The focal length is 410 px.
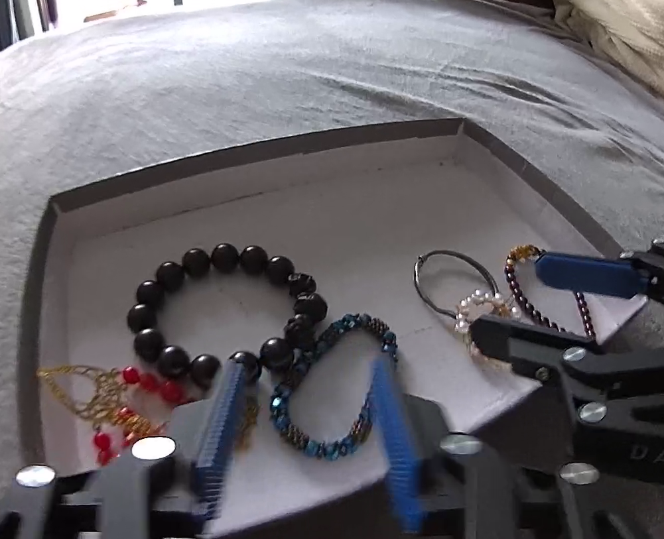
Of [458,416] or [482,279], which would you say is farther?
[482,279]

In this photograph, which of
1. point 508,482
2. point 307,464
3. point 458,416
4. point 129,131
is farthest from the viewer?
point 129,131

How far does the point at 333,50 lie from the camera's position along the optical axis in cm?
49.7

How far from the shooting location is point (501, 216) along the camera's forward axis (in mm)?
260

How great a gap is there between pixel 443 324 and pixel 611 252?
4.68 inches

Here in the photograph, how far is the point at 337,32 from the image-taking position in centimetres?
56.7

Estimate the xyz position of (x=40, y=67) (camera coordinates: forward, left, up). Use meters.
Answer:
(0.471, 0.461, 0.326)

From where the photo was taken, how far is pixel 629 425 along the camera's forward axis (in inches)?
3.16

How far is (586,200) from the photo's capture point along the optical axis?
0.933 feet

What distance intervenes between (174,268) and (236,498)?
112 millimetres

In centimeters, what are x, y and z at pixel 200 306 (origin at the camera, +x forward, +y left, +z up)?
(18.8, 6.3, -1.8)

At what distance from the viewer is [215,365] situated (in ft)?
0.511

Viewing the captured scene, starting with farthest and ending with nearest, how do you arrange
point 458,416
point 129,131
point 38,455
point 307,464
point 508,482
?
1. point 129,131
2. point 458,416
3. point 307,464
4. point 38,455
5. point 508,482

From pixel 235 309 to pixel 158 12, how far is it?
77.6 centimetres

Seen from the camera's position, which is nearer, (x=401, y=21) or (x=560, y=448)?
(x=560, y=448)

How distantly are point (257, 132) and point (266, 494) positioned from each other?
0.270m

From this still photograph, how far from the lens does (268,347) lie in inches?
6.44

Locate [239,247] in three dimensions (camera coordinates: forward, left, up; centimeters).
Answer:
(21.9, 5.0, 1.2)

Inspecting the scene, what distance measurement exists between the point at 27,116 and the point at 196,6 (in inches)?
20.10

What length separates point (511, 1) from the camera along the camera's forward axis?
89.7cm

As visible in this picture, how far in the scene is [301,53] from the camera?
1.567 feet

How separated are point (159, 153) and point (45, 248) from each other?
140 millimetres

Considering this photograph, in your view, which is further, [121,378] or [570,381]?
[121,378]
